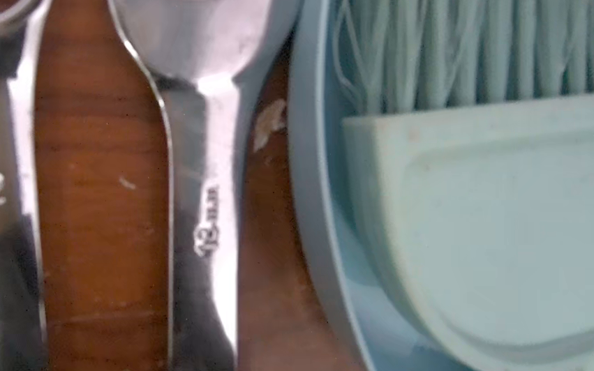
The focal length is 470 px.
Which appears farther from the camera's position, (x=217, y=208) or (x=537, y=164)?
(x=537, y=164)

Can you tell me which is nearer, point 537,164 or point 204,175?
point 204,175

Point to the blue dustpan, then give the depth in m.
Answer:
(315, 179), 0.088 m

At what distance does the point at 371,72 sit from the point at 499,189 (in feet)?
0.11

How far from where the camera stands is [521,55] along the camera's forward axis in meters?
0.10

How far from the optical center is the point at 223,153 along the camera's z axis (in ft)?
0.27

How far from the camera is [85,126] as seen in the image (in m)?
0.08

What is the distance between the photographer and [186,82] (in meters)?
0.08

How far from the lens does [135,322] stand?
95mm

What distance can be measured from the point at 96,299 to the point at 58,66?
44 millimetres

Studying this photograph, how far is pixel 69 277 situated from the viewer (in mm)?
85

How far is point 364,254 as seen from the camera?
0.11 m

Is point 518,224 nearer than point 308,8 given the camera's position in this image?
No

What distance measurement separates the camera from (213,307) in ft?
0.29

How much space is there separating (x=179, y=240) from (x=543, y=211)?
0.236 feet

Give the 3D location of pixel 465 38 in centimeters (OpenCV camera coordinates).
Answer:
(2.9, -2.6, 9.6)

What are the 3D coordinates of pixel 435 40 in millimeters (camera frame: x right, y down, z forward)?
(24, -25, 94)

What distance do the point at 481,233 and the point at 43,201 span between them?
0.08m
